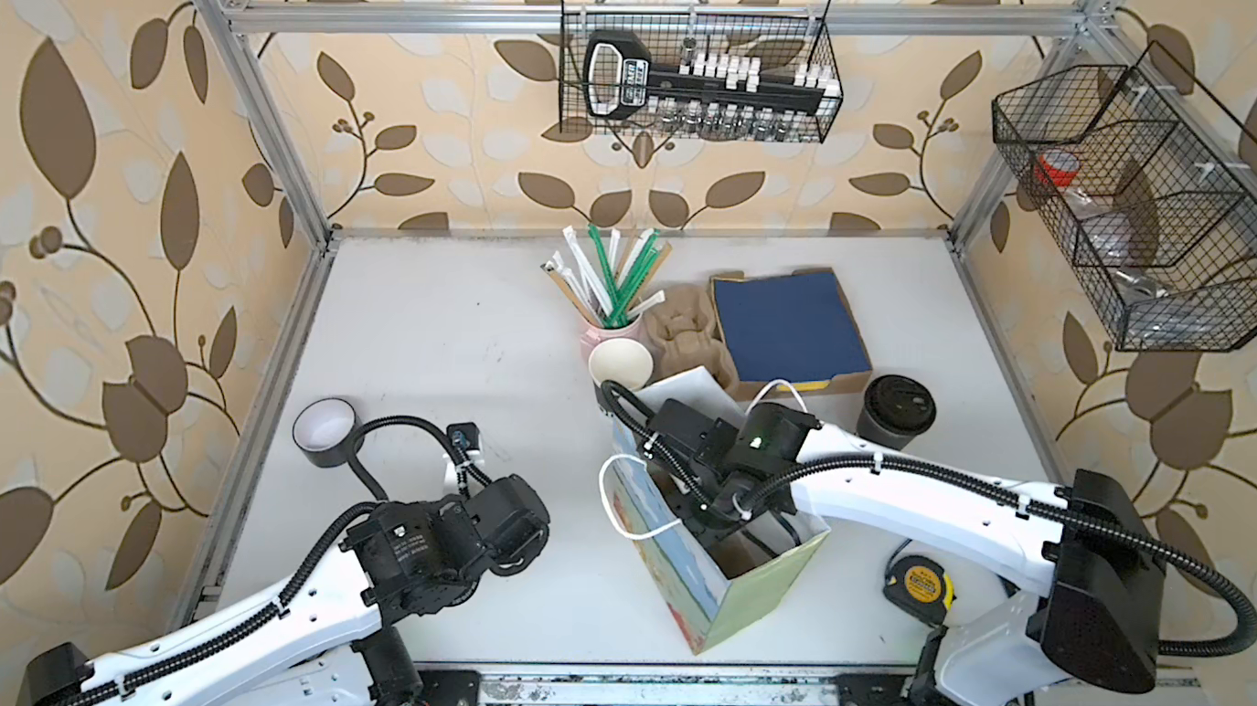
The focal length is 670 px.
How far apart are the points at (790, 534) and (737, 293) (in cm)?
52.4
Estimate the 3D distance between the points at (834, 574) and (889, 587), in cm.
6.4
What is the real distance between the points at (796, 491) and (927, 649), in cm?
32.9
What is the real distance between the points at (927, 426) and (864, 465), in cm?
42.8
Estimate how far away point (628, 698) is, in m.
0.766
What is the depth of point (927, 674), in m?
0.656
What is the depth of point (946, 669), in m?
0.625
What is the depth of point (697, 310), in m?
1.056
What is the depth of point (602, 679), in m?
0.783
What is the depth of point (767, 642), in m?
0.808
